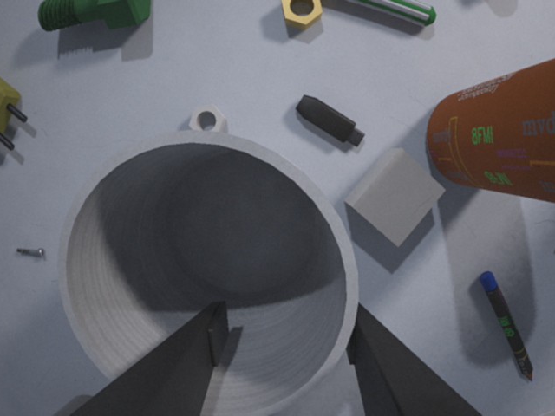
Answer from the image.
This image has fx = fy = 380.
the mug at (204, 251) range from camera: 19.9 centimeters.
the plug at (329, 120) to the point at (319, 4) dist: 6.1 centimeters.
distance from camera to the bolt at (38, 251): 20.0 centimeters.
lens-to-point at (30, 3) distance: 18.5 centimeters.
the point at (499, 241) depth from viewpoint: 19.8 centimeters.
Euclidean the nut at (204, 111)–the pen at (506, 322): 21.5 centimeters.
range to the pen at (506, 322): 19.6 centimeters.
